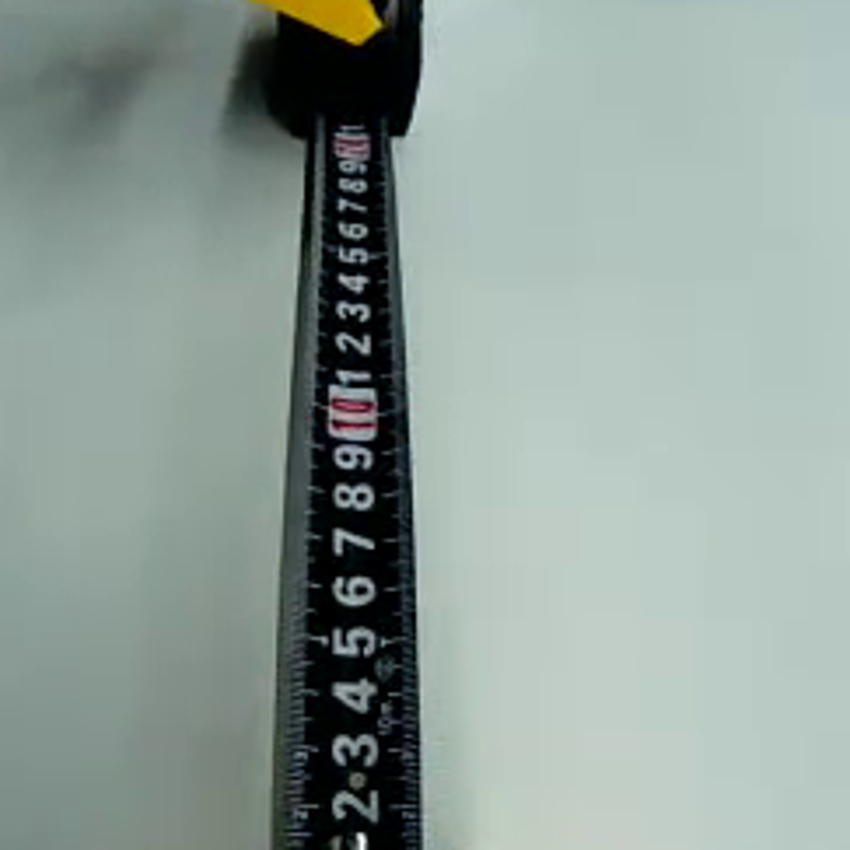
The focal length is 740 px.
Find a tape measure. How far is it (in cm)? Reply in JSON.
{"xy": [348, 830], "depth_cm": 11.5}
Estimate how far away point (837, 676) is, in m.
0.138
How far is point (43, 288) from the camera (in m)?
0.198
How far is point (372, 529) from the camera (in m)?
0.138
